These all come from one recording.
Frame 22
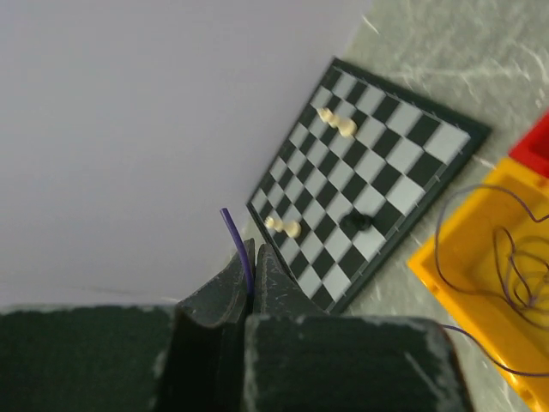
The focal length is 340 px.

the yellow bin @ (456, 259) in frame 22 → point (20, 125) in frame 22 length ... 564 mm
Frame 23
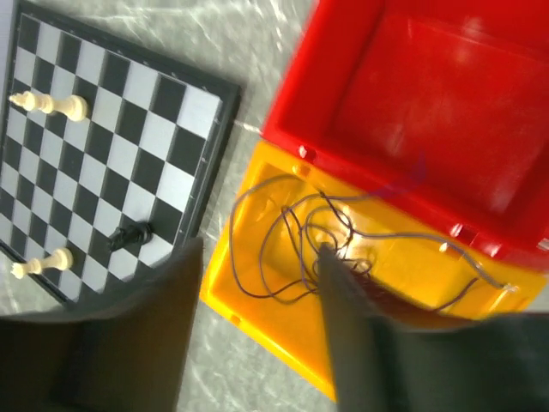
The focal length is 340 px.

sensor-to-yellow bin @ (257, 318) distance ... 227 mm
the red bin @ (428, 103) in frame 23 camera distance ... 227 mm
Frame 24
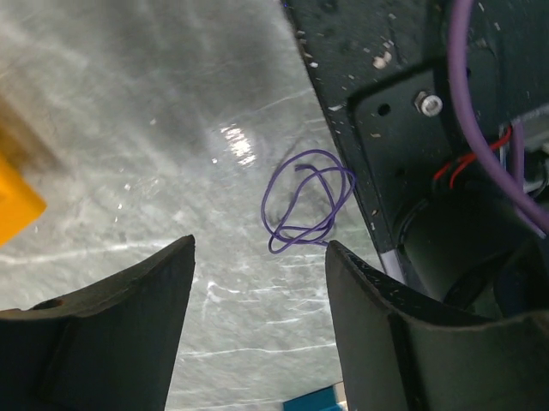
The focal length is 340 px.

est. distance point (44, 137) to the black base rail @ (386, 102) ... 177 mm
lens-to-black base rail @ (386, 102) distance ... 168 mm
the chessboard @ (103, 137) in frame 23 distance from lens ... 339 mm
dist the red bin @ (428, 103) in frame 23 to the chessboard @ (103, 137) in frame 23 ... 300 mm
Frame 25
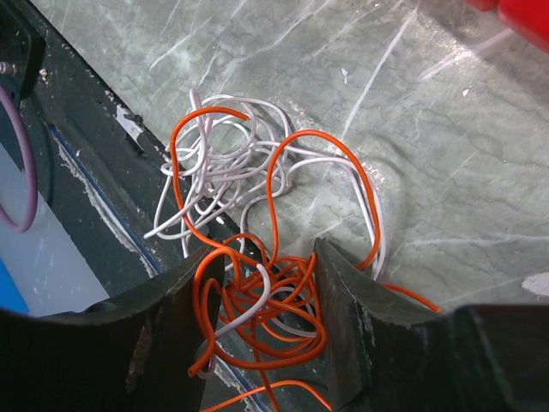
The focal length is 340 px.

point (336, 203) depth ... 145 mm
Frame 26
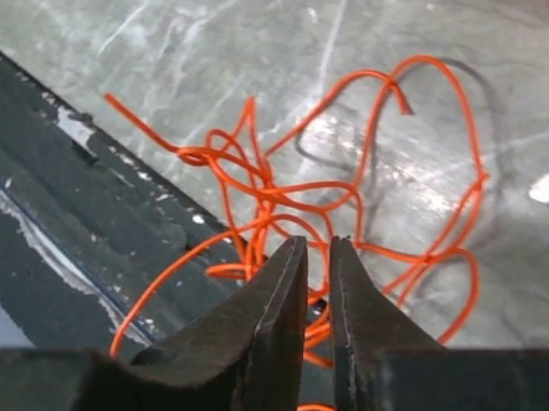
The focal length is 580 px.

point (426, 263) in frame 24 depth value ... 186 mm
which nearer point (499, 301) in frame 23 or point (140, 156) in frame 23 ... point (499, 301) in frame 23
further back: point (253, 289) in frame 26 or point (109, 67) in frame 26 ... point (109, 67) in frame 26
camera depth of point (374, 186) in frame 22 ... 429 mm
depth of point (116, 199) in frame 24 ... 198 mm
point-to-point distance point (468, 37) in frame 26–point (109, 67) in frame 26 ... 174 mm
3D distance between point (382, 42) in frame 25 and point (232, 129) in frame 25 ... 80 mm
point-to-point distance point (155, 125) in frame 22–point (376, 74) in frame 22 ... 351 mm
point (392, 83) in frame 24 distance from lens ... 167 mm
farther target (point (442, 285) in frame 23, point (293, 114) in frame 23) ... point (442, 285) in frame 23
